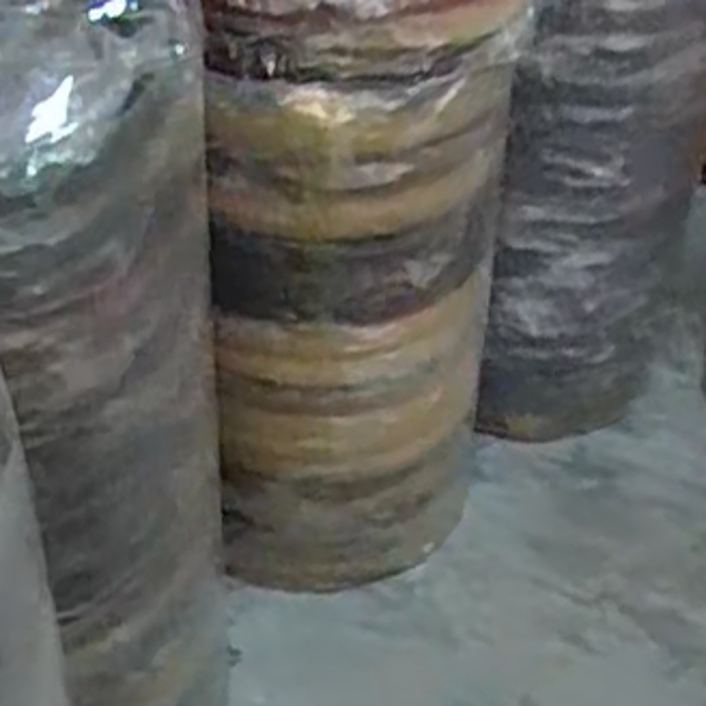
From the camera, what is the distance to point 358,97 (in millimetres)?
1066

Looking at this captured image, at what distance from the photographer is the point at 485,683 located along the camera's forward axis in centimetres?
141.9

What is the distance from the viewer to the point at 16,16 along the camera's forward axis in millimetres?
1017

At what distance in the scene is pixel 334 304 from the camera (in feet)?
4.046

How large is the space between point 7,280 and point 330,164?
0.394 metres

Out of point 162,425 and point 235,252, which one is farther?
point 235,252

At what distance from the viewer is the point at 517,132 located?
1.341 metres

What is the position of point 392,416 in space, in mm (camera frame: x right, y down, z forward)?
(42, 66, 1354)

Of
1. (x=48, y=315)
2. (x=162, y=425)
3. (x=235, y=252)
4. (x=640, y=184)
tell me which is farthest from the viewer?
(x=640, y=184)

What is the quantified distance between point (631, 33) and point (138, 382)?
2.249 ft

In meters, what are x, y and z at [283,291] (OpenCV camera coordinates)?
(-0.067, -0.059, 1.226)

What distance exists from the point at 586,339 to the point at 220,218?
0.586 metres

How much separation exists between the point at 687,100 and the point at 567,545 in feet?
1.735

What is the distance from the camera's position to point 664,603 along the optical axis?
147.5 centimetres

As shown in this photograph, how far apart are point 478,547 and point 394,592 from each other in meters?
0.114

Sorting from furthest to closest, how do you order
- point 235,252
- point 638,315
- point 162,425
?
point 638,315, point 235,252, point 162,425

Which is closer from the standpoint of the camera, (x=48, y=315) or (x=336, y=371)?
(x=48, y=315)

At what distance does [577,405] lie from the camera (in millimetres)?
1645

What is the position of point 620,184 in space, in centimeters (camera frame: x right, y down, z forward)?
(29.4, -18.5, 140.9)

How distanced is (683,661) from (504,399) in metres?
0.370

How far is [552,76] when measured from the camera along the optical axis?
1313 millimetres

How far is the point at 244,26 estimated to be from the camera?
1.016 meters
